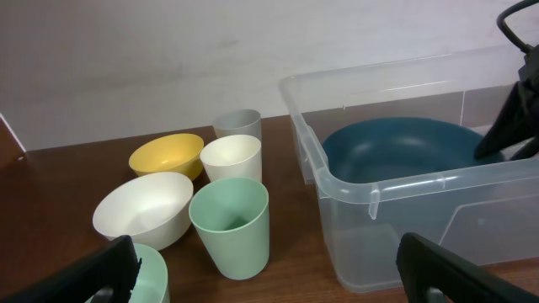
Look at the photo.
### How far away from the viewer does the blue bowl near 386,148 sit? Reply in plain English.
About 40.8 cm from the camera.

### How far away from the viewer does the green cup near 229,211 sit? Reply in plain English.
About 29.7 cm from the camera.

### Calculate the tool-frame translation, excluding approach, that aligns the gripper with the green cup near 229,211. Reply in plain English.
You'd move 4.4 cm to the left and 11.6 cm down.

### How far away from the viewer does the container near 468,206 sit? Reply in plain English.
About 19.0 cm from the camera.

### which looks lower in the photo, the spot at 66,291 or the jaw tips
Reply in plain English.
The spot at 66,291 is lower in the photo.

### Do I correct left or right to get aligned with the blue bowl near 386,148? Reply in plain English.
Hmm, right.

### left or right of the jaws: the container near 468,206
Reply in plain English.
The container near 468,206? right.

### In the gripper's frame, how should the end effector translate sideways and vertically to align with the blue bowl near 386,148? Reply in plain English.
In the end effector's frame, pointing the fingers straight at the blue bowl near 386,148 calls for a shift of 17.2 cm to the right and 10.3 cm down.

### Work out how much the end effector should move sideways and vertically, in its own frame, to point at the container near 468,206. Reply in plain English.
To center the container near 468,206 on the tool axis, the gripper moves 13.9 cm to the right and 4.6 cm down.

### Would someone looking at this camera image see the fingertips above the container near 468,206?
No.

